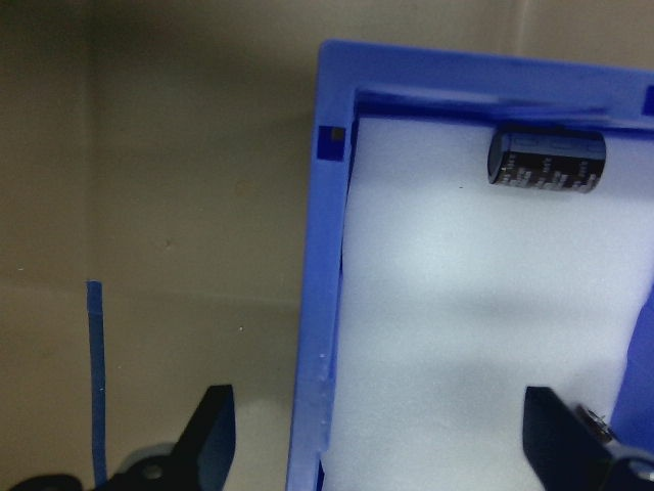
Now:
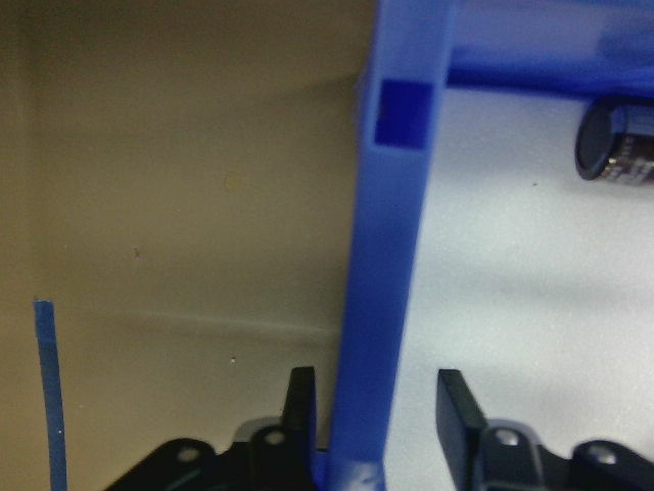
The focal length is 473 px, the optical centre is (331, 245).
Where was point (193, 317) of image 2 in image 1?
[209, 293]
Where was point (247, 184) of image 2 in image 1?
[252, 189]
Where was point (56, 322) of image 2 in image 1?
[103, 298]
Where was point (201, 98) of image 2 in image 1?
[218, 126]
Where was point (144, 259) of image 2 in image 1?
[173, 247]
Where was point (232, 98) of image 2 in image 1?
[241, 126]
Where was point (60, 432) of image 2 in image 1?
[102, 389]
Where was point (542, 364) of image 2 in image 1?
[475, 325]
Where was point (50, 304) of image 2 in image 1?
[99, 283]
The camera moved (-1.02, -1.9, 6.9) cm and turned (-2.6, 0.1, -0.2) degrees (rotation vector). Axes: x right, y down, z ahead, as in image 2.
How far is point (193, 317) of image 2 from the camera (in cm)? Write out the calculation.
Same point in image 1: (209, 293)
Lens distortion: small
Without the rotation = (209, 293) rotated by (2.6, -0.1, 0.2) degrees = (208, 271)
Shift in y = 271 − 317 = -46 px
Pixels from centre = 271 − 245 = 26 px
Depth = (focal length × move down − pixels from centre × move ahead) ÷ shift = (473 × (-1.9) − 26 × 6.9) ÷ (-46) = (-898.7 − 179.4) ÷ (-46) = -1078.1 ÷ (-46) = 23.4 cm
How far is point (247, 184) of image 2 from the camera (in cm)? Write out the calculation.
Same point in image 1: (252, 189)
Lens distortion: small
Without the rotation = (252, 189) rotated by (2.6, -0.1, 0.2) degrees = (251, 167)
Shift in y = 167 − 184 = -17 px
Pixels from centre = 167 − 245 = -78 px
Depth = (focal length × move down − pixels from centre × move ahead) ÷ shift = (473 × (-1.9) − (-78) × 6.9) ÷ (-17) = (-898.7 − (-538.2)) ÷ (-17) = -360.5 ÷ (-17) = 21.2 cm
